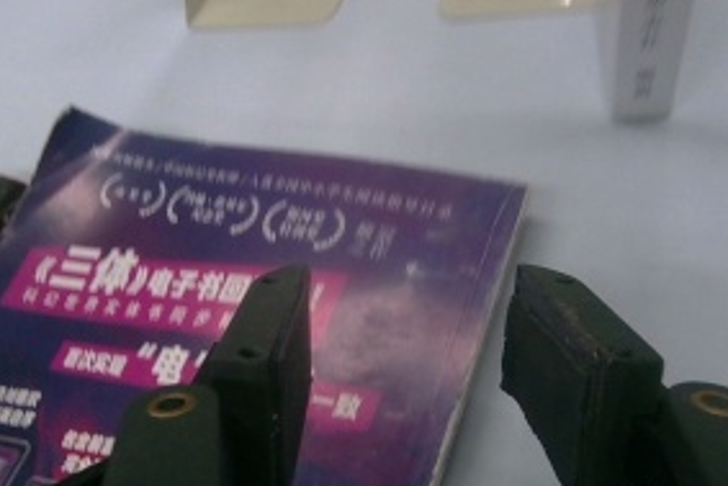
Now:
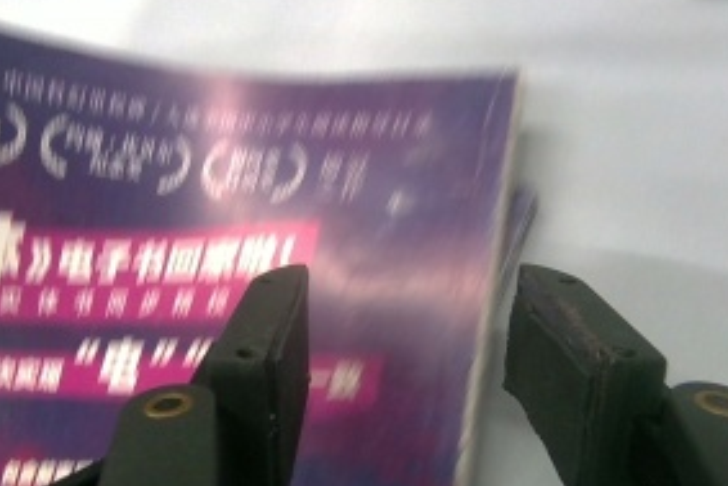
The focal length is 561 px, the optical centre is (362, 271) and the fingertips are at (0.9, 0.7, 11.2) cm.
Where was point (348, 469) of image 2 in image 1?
[334, 475]
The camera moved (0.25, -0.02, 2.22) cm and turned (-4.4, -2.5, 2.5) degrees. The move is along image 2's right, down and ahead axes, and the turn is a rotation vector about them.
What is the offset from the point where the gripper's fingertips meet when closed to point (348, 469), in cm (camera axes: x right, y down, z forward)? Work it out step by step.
In image 1: (334, 475)
Lens distortion: small
With the camera's turn undone = (334, 475) rotated by (4.4, 2.5, -2.5) degrees = (367, 428)
Parallax in y = 428 - 469 = -41 px
Pixels from centre = 428 - 271 = 157 px
Depth = (focal length * move down - pixels from centre * move ahead) / parallax = (561 * (-0.02) - 157 * 2.22) / (-41) = (-11.22 - 348.54) / (-41) = -359.76 / (-41) = 8.8 cm
Right of the camera = (x - centre x) * depth / focal length = (348 - 362) * 8.8 / 561 = -0.2 cm
Down from the camera = (y - centre y) * depth / focal length = (469 - 271) * 8.8 / 561 = 3.1 cm
From the fingertips = (right, down, depth) - fingertips = (-0.2, 3.1, 8.8) - (0.9, 0.7, 11.2) = (-1.1, 2.4, -2.4) cm
If I closed now, would that point be between the fingertips? maybe
